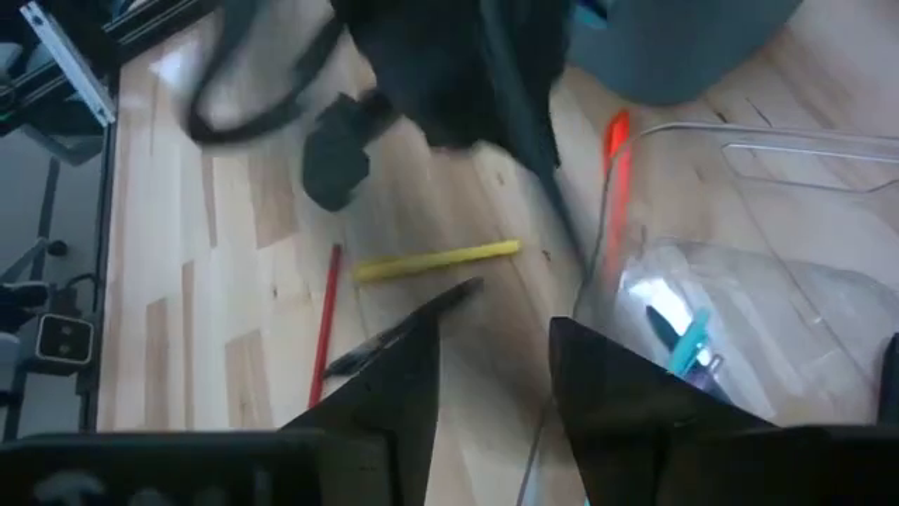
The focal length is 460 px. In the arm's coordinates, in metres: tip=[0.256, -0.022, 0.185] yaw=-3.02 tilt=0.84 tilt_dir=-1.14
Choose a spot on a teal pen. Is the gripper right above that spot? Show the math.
Teal pen: at (691, 343)
Where the gripper would land: (568, 414)
Error right in the picture ~ 0.073 m
Error up in the picture ~ 0.033 m
Picture right, in the arm's axes = (cos(yaw), sin(yaw)) = (cos(-3.02), sin(-3.02)) = (-0.993, -0.121)
Picture up, in the arm's axes = (-sin(yaw), cos(yaw)) = (0.121, -0.993)
Move = error right * picture right + error up * picture up = 0.073 * (-0.993, -0.121) + 0.033 * (0.121, -0.993) = (-0.068, -0.042) m
New position = tip + move = (0.256, -0.022) + (-0.068, -0.042) = (0.188, -0.064) m
Length of the move = sqrt((-0.068)**2 + (-0.042)**2) = 0.080 m
Lined up (within 0.02 m)? 0.080 >= 0.02, so no
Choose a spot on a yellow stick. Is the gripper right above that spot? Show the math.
Yellow stick: at (391, 267)
Where the gripper would land: (568, 414)
Error right in the picture ~ -0.125 m
Error up in the picture ~ 0.113 m
Picture right, in the arm's axes = (cos(yaw), sin(yaw)) = (cos(-3.02), sin(-3.02)) = (-0.993, -0.121)
Picture up, in the arm's axes = (-sin(yaw), cos(yaw)) = (0.121, -0.993)
Move = error right * picture right + error up * picture up = -0.125 * (-0.993, -0.121) + 0.113 * (0.121, -0.993) = (0.138, -0.097) m
New position = tip + move = (0.256, -0.022) + (0.138, -0.097) = (0.394, -0.119) m
Length of the move = sqrt(0.138**2 + (-0.097)**2) = 0.169 m
Lined up (within 0.02 m)? 0.169 >= 0.02, so no
